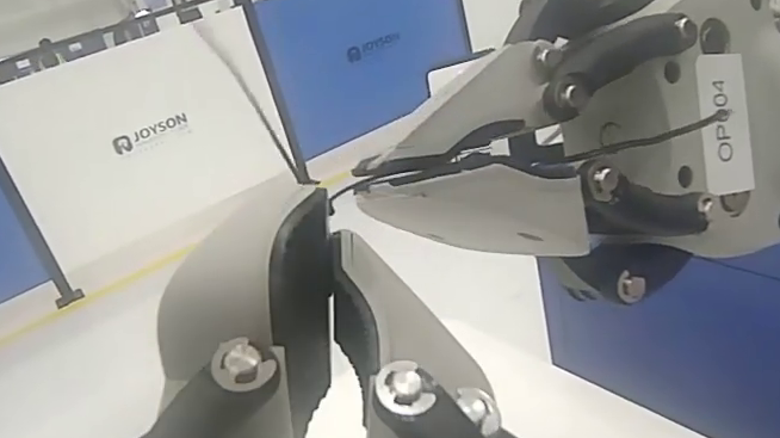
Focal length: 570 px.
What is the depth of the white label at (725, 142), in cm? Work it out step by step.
Actual size ~ 4.4 cm
Edge pixels: (719, 54), (730, 194)
Size in the image = sqrt((730 - 719)**2 + (194 - 54)**2) = 140 px
Distance from the camera = focal length * actual size / size in the image = 570 * 4.4 / 140 = 17.9 cm
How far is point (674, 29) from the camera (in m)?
0.165
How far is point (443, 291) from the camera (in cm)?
203.4
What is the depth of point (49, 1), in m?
6.151
